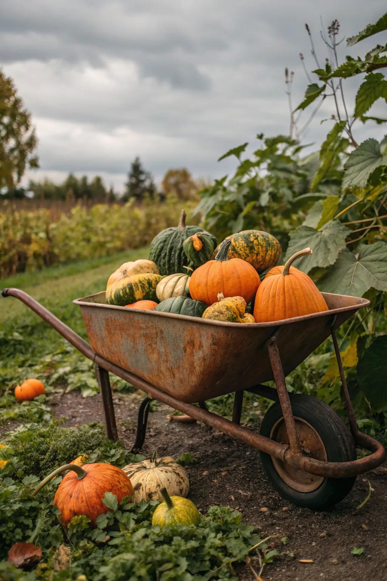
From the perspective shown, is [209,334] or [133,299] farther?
[133,299]

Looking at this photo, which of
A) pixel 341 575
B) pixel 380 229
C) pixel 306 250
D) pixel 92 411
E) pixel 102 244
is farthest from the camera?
pixel 102 244

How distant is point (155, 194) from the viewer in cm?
1820

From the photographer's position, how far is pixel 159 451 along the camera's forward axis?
9.55ft

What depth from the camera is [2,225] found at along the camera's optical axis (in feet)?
29.5

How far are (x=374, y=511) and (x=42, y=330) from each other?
14.2 feet

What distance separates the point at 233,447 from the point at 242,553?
1.11 metres

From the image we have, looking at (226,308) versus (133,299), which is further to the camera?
(133,299)

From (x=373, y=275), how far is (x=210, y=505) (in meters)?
1.37

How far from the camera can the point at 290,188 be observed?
16.4 ft

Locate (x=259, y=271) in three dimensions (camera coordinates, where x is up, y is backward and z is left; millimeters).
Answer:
(93, -2393, -322)

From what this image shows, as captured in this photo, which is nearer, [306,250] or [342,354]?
[306,250]

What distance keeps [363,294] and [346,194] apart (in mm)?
942

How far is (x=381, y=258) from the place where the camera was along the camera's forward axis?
8.25 feet

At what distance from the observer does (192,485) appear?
8.02ft

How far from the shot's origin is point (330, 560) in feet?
5.91

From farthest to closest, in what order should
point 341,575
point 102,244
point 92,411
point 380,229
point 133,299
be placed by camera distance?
point 102,244 → point 92,411 → point 380,229 → point 133,299 → point 341,575

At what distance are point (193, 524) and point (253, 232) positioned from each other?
1.31 meters

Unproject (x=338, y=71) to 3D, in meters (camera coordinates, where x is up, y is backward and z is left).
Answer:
(1.06, -2.37, -0.70)

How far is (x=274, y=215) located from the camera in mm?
5078

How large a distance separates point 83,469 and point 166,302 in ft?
2.63

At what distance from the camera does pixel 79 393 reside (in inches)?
159

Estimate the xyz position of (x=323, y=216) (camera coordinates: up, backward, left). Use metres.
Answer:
(0.45, -3.01, -0.80)
